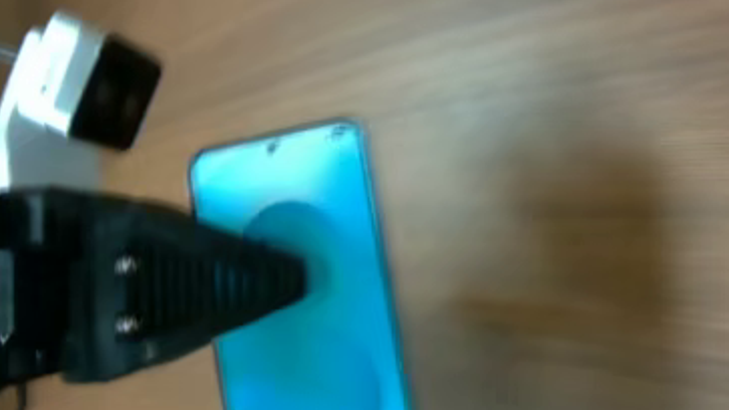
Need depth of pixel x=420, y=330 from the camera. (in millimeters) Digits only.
355

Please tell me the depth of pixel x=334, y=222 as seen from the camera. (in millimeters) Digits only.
227

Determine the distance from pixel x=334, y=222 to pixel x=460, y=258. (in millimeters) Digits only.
127

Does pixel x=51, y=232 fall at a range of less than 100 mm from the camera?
Nope

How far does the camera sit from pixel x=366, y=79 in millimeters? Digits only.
397

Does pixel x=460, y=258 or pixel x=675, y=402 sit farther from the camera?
pixel x=460, y=258

